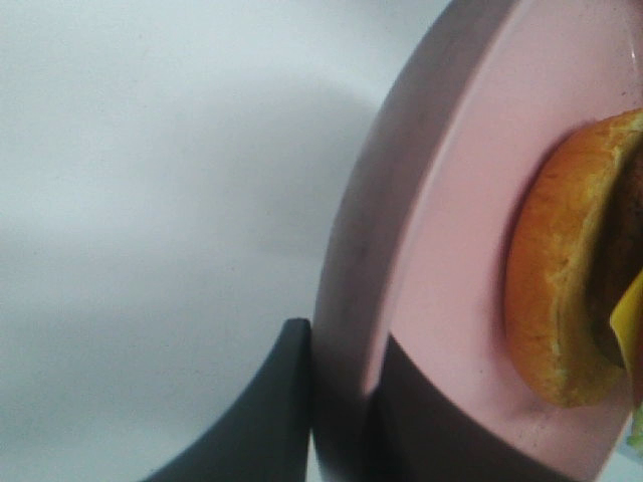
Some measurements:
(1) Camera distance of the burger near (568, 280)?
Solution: 5.5 inches
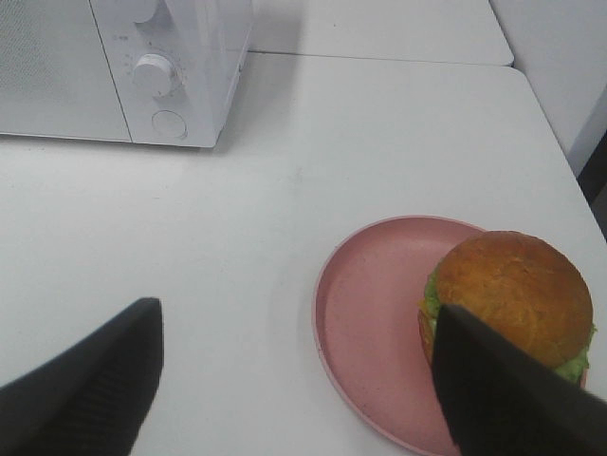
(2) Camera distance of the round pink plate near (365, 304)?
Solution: 16.0 inches
